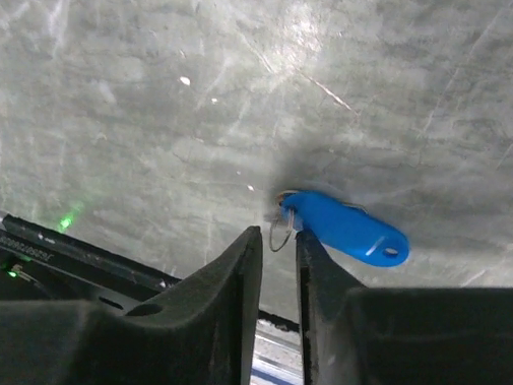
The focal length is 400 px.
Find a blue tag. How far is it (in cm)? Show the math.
Position in the image: (344, 228)
Edge pixels: (284, 199), (407, 257)
Span in the image = √((407 - 284)² + (257 - 199)²) = 136 px
Real span ≈ 4.8 cm
Depth = focal length × real span / span in the image = 400 × 4.8 / 136 = 14.1 cm
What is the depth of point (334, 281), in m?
0.092
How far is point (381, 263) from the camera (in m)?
0.145
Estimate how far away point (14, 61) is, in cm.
14.5
